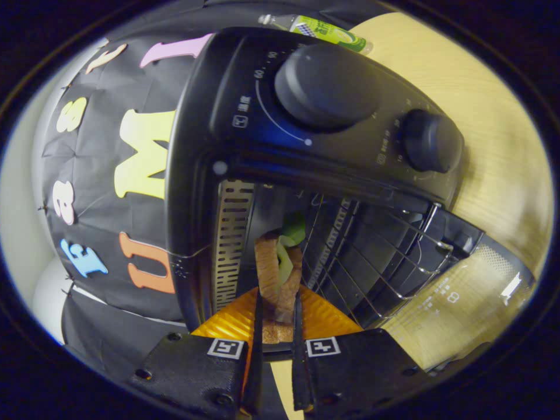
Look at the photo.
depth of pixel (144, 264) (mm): 567
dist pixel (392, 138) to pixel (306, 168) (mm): 44
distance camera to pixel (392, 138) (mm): 67
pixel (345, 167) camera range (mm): 71
